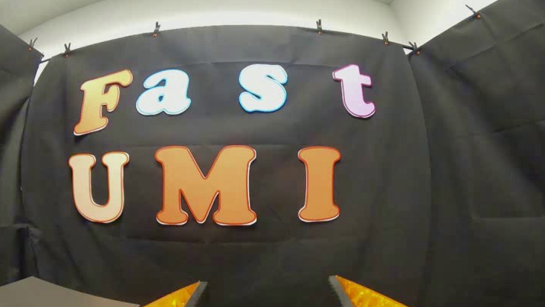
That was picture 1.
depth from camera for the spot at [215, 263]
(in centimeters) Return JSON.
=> {"result_cm": 80.6}
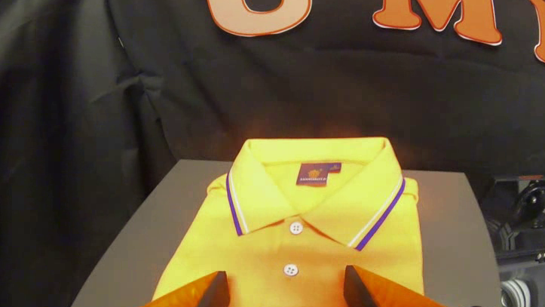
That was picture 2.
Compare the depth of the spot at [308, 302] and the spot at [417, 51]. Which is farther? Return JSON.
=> {"result": "spot at [417, 51]"}
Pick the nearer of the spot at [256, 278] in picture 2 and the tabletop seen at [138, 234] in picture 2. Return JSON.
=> {"result": "spot at [256, 278] in picture 2"}
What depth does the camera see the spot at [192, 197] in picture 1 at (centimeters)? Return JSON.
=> {"result_cm": 84.7}
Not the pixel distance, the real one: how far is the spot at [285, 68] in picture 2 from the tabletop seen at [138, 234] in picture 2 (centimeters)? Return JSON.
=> {"result_cm": 54.8}
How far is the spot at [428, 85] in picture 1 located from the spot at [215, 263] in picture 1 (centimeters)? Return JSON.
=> {"result_cm": 135.8}
